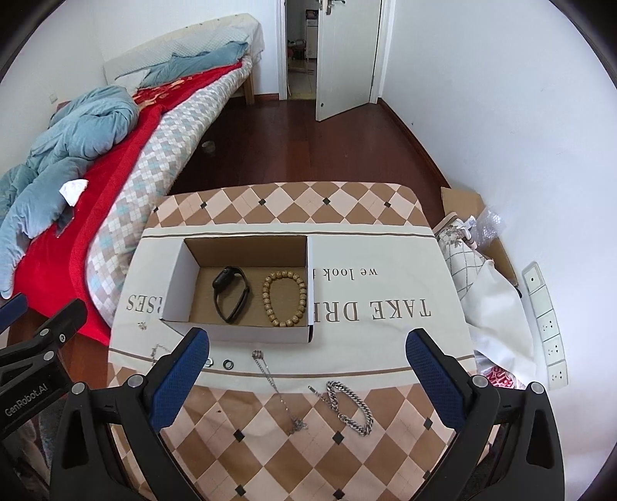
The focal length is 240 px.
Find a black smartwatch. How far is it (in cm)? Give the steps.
Pixel: (223, 279)
Opposite edges: (214, 280), (245, 305)
Apparent span = √((245 − 214)² + (305 − 280)²) = 40 px
Physical span ≈ 5.5 cm
Distance = focal length × physical span ÷ apparent span = 240 × 5.5 ÷ 40 = 33.0 cm
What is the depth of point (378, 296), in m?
0.337
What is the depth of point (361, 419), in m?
0.244
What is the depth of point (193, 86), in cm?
87.2
